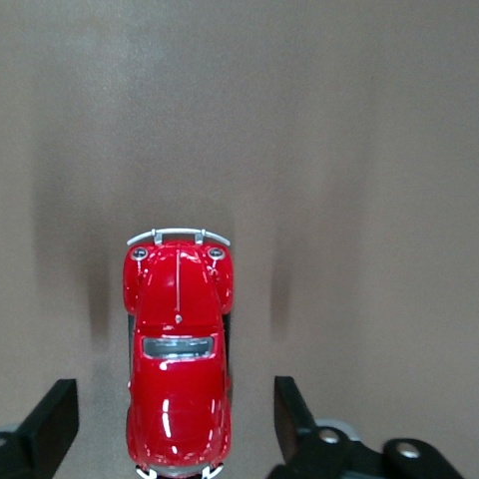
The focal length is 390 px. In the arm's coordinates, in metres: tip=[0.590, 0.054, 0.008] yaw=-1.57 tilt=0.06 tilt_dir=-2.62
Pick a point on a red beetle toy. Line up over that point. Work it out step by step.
Red beetle toy: at (177, 360)
Spot straight below the gripper: (177, 390)
Error right in the image ≈ 0.001 m
Error up in the image ≈ 0.022 m
Image right, in the arm's axes = (cos(yaw), sin(yaw)) = (cos(-1.57), sin(-1.57)) = (0.001, -1.000)
Image up, in the arm's axes = (-sin(yaw), cos(yaw)) = (1.000, 0.001)
Move = error right * image right + error up * image up = 0.001 * (0.001, -1.000) + 0.022 * (1.000, 0.001) = (0.022, -0.001) m
Target = tip + move = (0.590, 0.054) + (0.022, -0.001) = (0.612, 0.053) m
Distance to move = sqrt(0.022^2 + (-0.001)^2) = 0.022 m
Lined up to begin with (within 0.02 m)? 0.022 >= 0.02, so no
